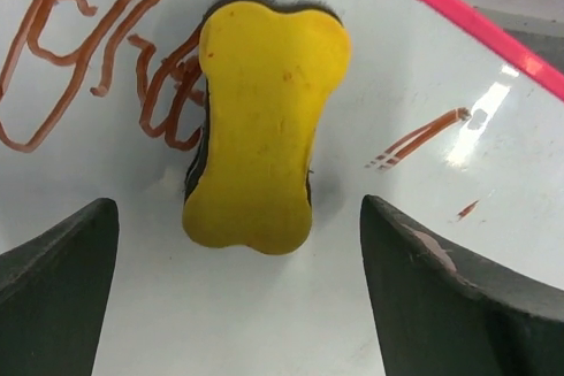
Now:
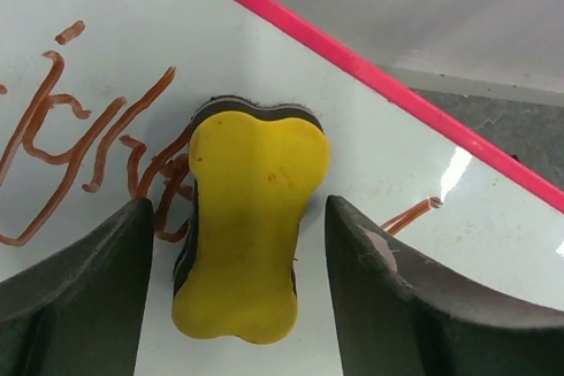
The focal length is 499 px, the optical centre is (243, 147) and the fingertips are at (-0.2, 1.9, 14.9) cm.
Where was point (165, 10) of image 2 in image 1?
out of view
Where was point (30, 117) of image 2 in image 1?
[34, 14]
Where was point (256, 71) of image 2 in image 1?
out of view
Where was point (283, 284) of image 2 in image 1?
[298, 191]
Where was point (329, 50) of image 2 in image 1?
out of view
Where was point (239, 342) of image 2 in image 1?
[251, 251]
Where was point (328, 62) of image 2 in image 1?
out of view
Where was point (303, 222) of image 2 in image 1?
[319, 126]
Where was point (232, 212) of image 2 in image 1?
[245, 113]
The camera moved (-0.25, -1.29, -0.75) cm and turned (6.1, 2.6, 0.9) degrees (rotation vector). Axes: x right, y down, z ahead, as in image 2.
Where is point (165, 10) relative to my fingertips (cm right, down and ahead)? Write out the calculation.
Match in image 1: out of view, so can't triangulate
Estimated depth ≈ 14.1 cm
Right of the camera = (x − centre x) × depth ÷ focal length = (165 − 243) × 14.1 ÷ 499 = -2.2 cm
Down from the camera = (y − centre y) × depth ÷ focal length = (10 − 147) × 14.1 ÷ 499 = -3.9 cm
From the fingertips = (right, down, depth) − fingertips = (-2.2, -3.9, 14.1) − (-0.2, 1.9, 14.9) = (-2.0, -5.8, -0.8) cm
If I closed now, would that point be between the fingertips? no
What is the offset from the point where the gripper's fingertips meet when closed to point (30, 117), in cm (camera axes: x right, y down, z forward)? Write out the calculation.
Match in image 1: (34, 14)
Lens distortion: small
Corrected for the turn = (34, 14) rotated by (-6.1, -2.6, -0.9) degrees = (10, 71)
Disparity in y = 71 − 117 = -46 px
Pixels from centre = 71 − 147 = -76 px
Depth = (focal length × move down − pixels from centre × move ahead) ÷ disparity = (499 × (-1.29) − (-76) × (-0.75)) ÷ (-46) = (-643.71 − 57) ÷ (-46) = -700.71 ÷ (-46) = 15.2 cm
Right of the camera = (x − centre x) × depth ÷ focal length = (30 − 243) × 15.2 ÷ 499 = -6.5 cm
Down from the camera = (y − centre y) × depth ÷ focal length = (117 − 147) × 15.2 ÷ 499 = -0.9 cm
From the fingertips = (right, down, depth) − fingertips = (-6.5, -0.9, 15.2) − (-0.2, 1.9, 14.9) = (-6.3, -2.8, 0.3) cm
If I closed now, would that point be between the fingertips? no
